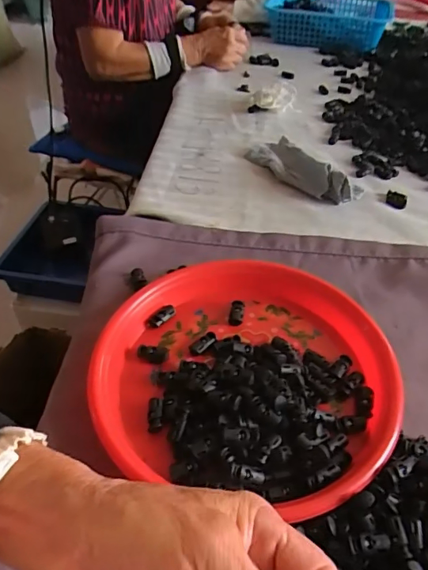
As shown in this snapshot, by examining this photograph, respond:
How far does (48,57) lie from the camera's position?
3.583 ft

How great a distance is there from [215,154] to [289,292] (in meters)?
0.322

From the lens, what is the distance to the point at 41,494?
20.8 cm

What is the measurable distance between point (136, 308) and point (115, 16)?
735 mm

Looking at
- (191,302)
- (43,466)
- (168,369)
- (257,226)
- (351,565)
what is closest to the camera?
(43,466)

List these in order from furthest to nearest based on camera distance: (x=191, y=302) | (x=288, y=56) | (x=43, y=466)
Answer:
(x=288, y=56) > (x=191, y=302) > (x=43, y=466)

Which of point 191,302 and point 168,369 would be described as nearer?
point 168,369

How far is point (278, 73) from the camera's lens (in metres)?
0.985

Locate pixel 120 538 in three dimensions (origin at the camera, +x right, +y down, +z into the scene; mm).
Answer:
(-36, 98, 183)

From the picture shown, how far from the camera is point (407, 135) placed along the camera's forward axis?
2.374 feet

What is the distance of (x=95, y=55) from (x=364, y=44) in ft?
2.012

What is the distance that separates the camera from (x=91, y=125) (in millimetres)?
1102

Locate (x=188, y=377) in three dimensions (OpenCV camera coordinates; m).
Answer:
(-0.021, 0.078, 0.395)

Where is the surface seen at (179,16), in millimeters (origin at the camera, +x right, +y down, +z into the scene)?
(-80, -647, 1127)

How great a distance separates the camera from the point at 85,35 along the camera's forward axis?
36.20 inches

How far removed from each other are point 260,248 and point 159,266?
0.122 m

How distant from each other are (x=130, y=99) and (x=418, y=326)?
0.798m

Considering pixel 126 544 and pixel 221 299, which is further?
pixel 221 299

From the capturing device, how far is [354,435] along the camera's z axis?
38.3 cm

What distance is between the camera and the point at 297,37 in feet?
3.658

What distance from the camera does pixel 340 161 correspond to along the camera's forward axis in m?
0.706

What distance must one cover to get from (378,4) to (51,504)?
1.355m

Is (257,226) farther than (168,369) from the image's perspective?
Yes
